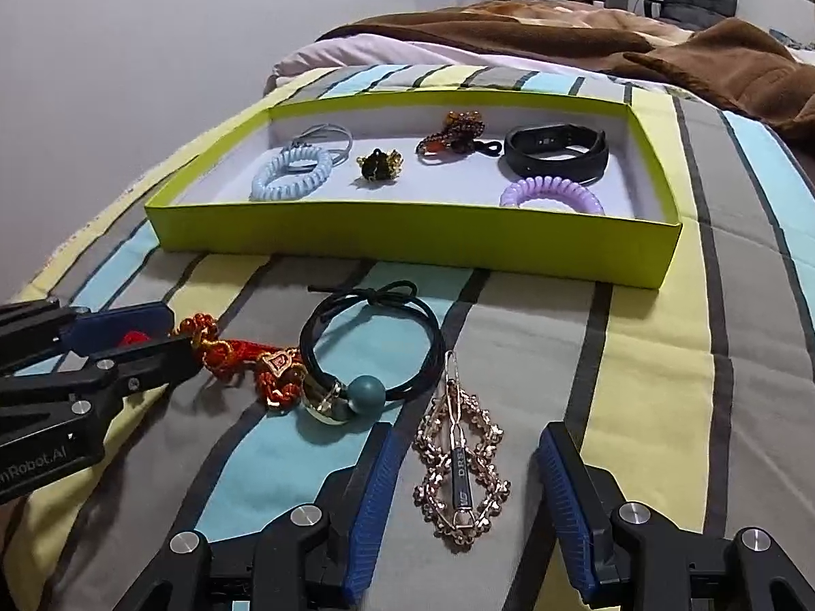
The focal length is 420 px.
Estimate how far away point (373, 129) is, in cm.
28.0
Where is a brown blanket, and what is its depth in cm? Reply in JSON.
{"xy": [701, 67], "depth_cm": 49.6}
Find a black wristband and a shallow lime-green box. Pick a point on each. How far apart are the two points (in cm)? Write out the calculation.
Black wristband: at (326, 396), depth ≈ 12.7 cm
Shallow lime-green box: at (440, 215), depth ≈ 15.9 cm
Difference in the image plane ≈ 7.4 cm
Depth difference = 15.9 - 12.7 = 3.2 cm
Total distance = √(difference in the image plane² + depth difference²) = √(7.4² + 3.2²) = 8.1 cm
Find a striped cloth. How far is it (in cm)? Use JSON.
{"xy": [735, 396], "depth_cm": 12.8}
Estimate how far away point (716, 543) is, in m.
0.07
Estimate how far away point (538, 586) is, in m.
0.10
